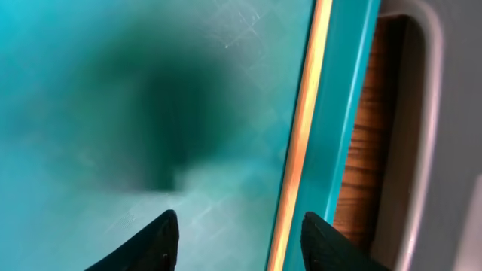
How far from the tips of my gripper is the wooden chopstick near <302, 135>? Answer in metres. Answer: 0.048 metres.
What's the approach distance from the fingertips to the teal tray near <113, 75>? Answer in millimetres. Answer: 26 millimetres.
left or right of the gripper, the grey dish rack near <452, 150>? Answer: Right.
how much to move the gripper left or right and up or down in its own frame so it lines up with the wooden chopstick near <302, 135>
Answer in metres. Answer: Right 0.029 metres, up 0.024 metres.
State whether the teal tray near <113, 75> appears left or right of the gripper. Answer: Left.
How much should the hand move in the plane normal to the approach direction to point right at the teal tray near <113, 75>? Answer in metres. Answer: Left 0.050 metres, up 0.052 metres.
